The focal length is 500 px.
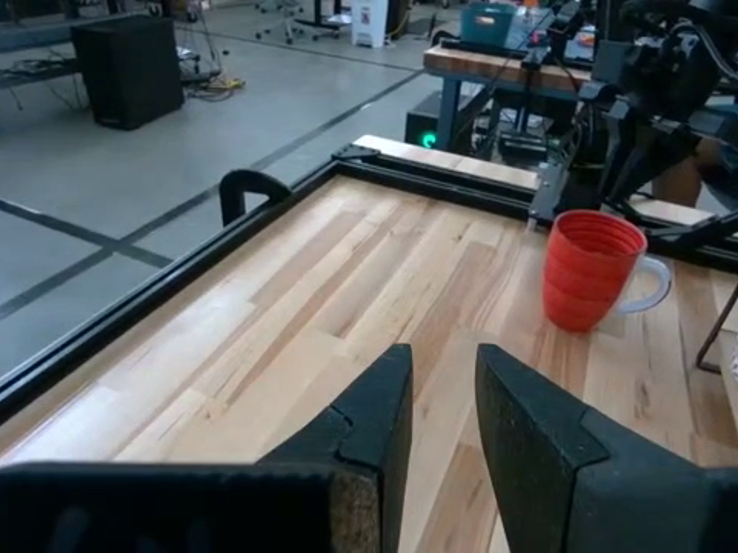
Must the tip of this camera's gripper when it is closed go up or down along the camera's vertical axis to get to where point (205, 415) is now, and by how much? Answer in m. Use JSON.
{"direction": "down", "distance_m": 0.091}

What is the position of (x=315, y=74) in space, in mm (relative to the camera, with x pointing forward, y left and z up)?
(4575, 475, 1837)

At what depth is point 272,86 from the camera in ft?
13.856

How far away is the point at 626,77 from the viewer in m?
0.418

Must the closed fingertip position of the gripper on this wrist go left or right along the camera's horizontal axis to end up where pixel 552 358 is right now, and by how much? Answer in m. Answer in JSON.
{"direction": "right", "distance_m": 0.160}

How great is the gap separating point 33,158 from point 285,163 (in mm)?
1349

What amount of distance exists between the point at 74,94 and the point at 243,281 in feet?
13.193

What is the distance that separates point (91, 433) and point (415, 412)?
249 mm

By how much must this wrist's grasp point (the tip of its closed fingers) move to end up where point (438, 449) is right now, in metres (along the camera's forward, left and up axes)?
(0.274, -0.037, -0.114)

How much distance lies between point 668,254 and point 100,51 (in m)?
3.407

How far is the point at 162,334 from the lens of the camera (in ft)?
1.564

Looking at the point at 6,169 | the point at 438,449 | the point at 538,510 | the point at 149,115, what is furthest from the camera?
the point at 149,115

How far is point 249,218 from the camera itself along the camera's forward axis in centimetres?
62.9

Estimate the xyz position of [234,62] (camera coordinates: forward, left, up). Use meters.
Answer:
(4.717, 1.241, 1.991)

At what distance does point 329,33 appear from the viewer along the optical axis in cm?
585.4

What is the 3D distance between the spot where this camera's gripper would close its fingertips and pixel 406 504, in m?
0.275

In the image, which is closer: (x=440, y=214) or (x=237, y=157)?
(x=440, y=214)

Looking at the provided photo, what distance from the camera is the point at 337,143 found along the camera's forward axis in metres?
3.238

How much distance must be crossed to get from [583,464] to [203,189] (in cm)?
275.8

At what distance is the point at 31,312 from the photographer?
178.7 cm

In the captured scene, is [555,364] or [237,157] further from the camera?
[237,157]

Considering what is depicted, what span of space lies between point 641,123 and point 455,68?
1334mm

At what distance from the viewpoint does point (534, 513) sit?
0.232 ft

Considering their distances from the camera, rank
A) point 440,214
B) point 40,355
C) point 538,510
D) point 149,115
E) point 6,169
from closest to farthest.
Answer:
point 538,510 < point 40,355 < point 440,214 < point 6,169 < point 149,115

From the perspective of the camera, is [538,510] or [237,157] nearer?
[538,510]

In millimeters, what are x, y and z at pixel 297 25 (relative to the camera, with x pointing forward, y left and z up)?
(5908, 830, 2948)

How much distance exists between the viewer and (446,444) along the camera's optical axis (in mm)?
387
